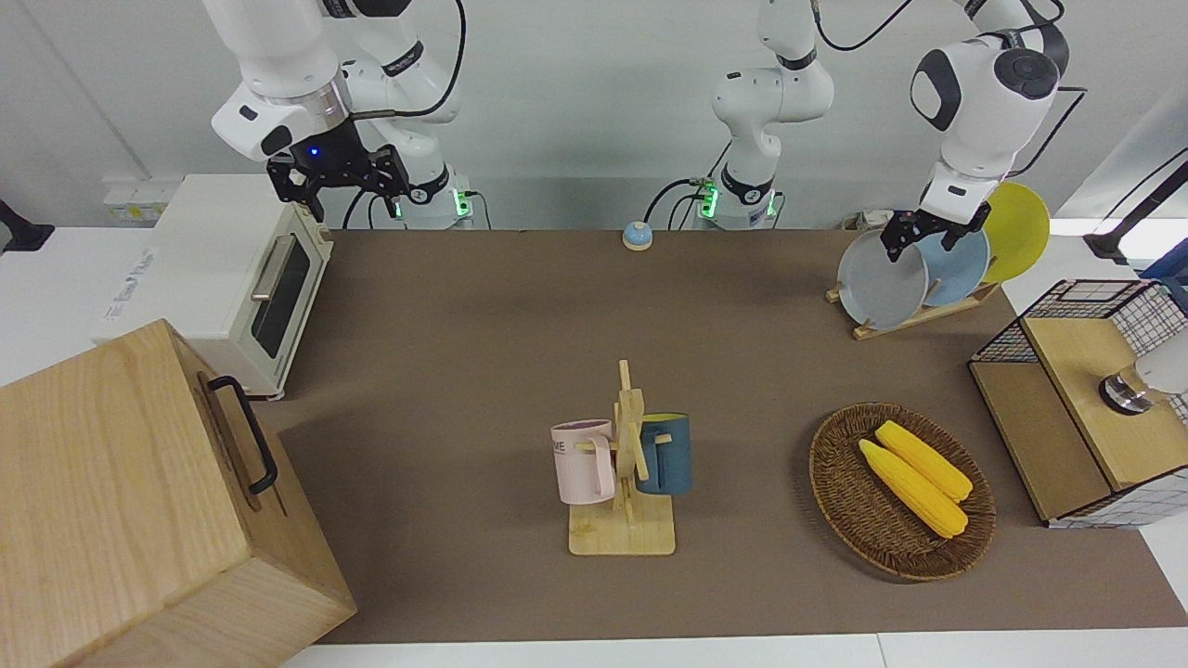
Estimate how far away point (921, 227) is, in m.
0.872
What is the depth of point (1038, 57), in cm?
65.8
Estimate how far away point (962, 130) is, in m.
0.720
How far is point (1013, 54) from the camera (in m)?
0.662
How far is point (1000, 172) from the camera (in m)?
0.741
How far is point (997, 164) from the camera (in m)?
0.731
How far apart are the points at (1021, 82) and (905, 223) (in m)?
0.245
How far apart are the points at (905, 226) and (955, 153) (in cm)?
13.6
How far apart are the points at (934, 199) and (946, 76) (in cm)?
15.3
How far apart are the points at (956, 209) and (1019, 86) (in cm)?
15.8
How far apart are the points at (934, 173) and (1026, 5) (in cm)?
24.0
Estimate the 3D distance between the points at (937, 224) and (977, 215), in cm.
7.0
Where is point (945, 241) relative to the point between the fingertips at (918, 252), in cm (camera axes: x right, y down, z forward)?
3.9, -1.7, -1.0
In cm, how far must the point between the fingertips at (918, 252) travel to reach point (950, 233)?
5.4
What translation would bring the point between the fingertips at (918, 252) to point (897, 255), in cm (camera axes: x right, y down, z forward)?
-5.0, 0.8, -2.6
